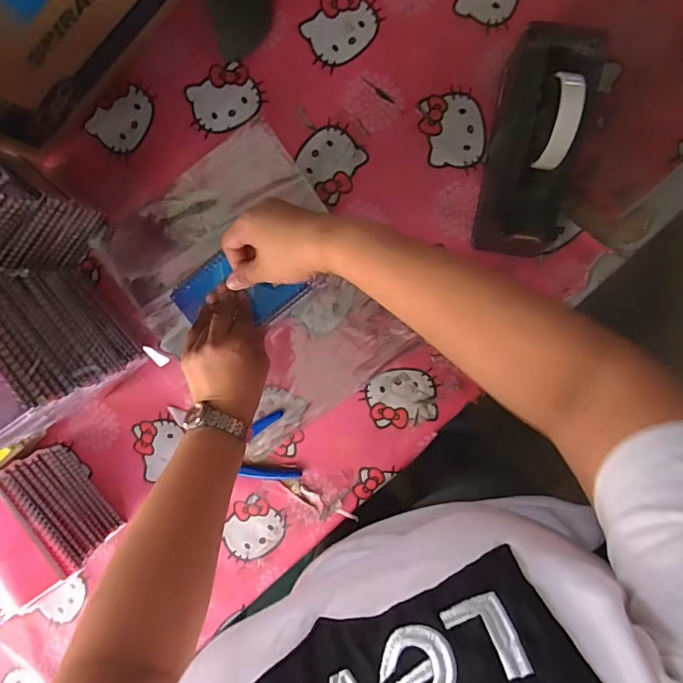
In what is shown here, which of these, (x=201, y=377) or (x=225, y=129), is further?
(x=225, y=129)

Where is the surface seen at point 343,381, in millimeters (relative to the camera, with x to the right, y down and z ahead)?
(3, 49, 570)

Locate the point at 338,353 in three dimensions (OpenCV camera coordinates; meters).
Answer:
(-0.003, 0.014, 0.567)

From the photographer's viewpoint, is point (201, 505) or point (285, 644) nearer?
point (285, 644)

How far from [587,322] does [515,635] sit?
186 mm

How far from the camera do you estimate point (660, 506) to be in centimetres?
20.2

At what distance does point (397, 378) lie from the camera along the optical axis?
1.849 feet

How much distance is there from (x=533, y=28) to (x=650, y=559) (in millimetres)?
452

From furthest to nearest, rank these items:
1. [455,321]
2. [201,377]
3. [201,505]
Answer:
[201,377] > [201,505] > [455,321]

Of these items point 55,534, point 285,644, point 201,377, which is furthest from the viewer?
point 55,534

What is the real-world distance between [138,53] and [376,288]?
1.356 feet

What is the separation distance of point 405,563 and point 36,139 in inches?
23.20

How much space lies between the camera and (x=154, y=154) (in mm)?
562

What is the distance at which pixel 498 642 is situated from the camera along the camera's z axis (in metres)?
0.193

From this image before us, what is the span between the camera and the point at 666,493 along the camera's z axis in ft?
0.668

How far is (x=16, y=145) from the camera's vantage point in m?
0.519

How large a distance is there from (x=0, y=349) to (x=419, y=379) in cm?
40.9

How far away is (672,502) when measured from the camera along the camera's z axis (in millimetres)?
198

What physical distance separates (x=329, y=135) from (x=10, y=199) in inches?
12.83

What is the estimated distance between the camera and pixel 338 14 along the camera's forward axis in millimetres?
531

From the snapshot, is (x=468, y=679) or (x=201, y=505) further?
(x=201, y=505)

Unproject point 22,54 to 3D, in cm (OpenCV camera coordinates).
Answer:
(-29.2, -26.2, 43.3)

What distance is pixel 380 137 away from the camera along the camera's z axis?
541 millimetres
